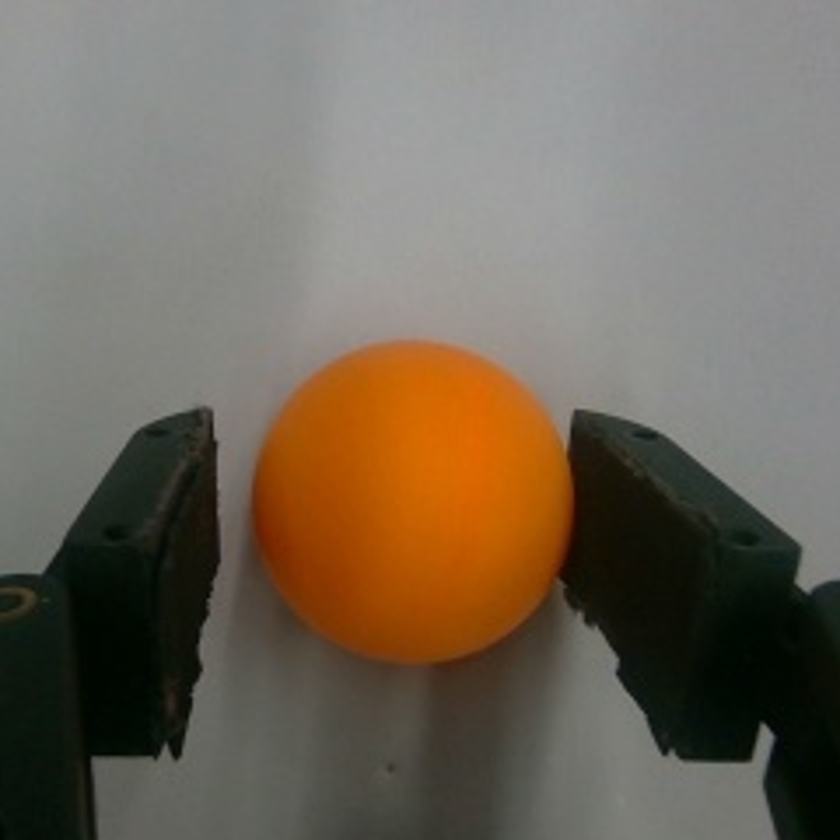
The orange ball at [414, 477] measures 4 cm across.
The distance from the camera to the orange ball at [414, 477] is 9 cm.
